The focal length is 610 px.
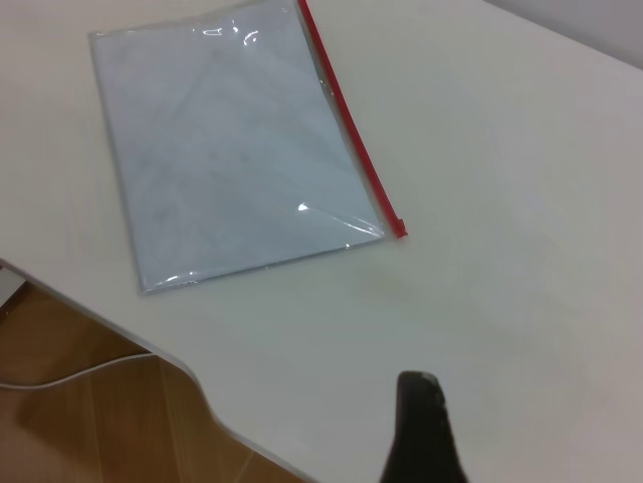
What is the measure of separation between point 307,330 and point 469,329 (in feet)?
0.45

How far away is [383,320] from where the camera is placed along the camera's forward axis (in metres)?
0.51

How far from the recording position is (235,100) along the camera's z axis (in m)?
0.62

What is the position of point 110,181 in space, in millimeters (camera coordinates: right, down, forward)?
(-187, -59, 557)

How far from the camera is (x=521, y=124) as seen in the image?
64.5 cm

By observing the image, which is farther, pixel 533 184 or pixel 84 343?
pixel 84 343

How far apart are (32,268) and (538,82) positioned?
1.791 ft

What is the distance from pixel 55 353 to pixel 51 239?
929mm

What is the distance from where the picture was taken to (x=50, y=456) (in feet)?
4.07

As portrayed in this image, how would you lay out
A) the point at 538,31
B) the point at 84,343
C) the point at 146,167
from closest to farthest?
1. the point at 146,167
2. the point at 538,31
3. the point at 84,343

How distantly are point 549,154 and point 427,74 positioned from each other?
15.5 cm

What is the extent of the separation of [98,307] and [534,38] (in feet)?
1.85

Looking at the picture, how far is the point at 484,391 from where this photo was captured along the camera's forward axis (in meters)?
0.49

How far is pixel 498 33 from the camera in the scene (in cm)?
71.6

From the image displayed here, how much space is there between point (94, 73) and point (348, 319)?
362 millimetres

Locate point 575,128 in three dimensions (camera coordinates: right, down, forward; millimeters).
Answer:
(273, -125, 649)

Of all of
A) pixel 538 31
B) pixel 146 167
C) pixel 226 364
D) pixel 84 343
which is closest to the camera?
pixel 226 364

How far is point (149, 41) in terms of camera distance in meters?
0.65

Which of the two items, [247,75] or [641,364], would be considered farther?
[247,75]

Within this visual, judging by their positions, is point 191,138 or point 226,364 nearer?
point 226,364

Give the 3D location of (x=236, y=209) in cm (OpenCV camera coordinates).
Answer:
(-7.2, -3.4, 55.3)

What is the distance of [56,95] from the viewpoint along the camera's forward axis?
60.3 centimetres

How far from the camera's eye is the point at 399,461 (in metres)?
0.09
